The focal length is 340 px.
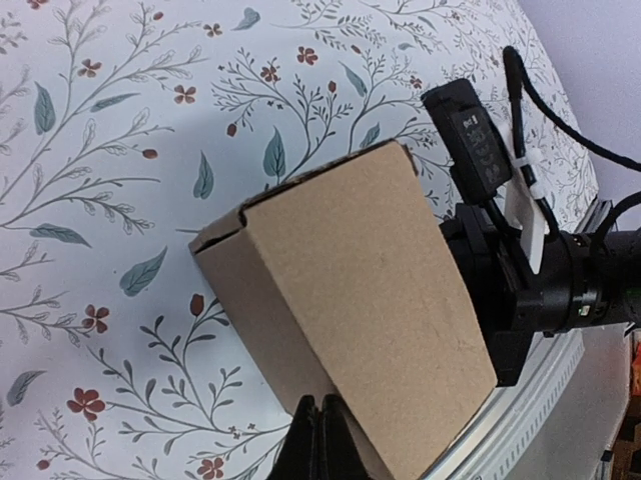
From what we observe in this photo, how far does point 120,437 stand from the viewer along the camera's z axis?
0.448ft

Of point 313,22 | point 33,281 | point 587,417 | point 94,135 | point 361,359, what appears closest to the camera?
point 361,359

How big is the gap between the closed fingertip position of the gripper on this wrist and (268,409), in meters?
0.10

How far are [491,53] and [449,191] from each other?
0.781ft

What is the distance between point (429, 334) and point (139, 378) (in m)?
0.14

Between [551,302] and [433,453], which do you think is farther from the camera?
[551,302]

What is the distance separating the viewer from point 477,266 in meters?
0.15

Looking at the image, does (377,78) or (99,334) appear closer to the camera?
(99,334)

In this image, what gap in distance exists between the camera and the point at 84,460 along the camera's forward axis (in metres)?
0.12

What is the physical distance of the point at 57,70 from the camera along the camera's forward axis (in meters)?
0.14

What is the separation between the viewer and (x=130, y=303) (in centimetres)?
15.2

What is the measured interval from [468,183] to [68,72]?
0.725 feet

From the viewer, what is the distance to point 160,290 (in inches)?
6.30

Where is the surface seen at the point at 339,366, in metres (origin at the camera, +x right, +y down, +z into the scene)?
(0.006, 0.036, 0.089)

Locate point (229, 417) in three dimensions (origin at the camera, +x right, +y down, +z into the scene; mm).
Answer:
(-48, 101, 166)

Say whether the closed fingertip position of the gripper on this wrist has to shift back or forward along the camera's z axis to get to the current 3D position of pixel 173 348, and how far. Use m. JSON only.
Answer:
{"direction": "forward", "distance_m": 0.066}

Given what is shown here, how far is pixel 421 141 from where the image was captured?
259 mm

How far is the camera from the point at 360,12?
25.2 centimetres

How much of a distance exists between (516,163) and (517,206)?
0.04 metres

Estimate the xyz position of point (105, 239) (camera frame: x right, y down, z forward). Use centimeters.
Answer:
(-10.7, 0.2, 15.0)

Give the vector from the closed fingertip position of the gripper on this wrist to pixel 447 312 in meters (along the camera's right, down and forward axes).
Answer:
(0.043, -0.026, 0.015)

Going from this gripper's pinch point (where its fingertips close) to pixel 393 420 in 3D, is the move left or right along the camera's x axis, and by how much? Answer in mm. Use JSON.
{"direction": "right", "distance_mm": 23}

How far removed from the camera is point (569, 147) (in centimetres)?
43.4

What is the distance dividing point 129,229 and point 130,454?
121mm

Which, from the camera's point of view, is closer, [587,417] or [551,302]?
[551,302]

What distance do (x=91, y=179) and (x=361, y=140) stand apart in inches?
6.78

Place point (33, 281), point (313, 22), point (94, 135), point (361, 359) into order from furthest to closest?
point (313, 22) > point (94, 135) > point (33, 281) > point (361, 359)
